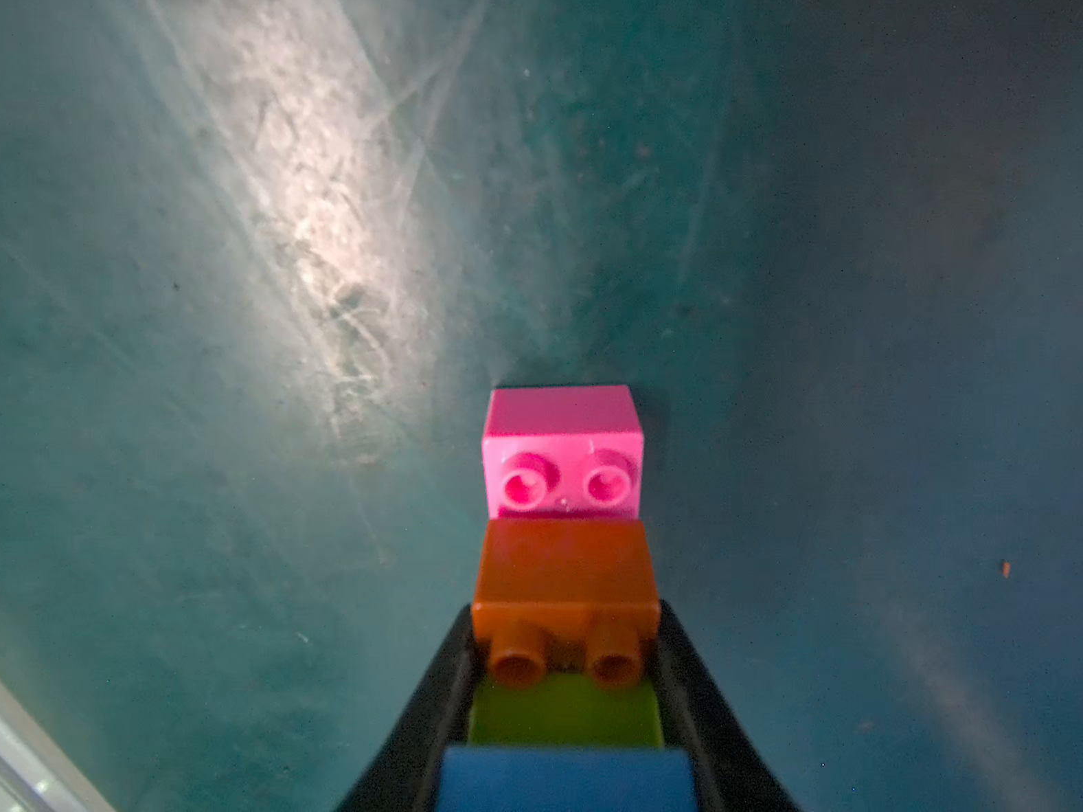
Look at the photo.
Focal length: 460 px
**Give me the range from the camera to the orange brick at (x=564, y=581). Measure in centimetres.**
7.9 centimetres

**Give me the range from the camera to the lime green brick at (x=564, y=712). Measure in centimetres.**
7.3 centimetres

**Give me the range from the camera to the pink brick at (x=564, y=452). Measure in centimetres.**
9.0 centimetres

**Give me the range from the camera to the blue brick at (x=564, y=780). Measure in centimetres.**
5.6 centimetres

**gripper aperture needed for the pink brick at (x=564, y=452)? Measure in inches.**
1.2 inches

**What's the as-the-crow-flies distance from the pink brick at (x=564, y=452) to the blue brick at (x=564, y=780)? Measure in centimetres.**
4.7 centimetres

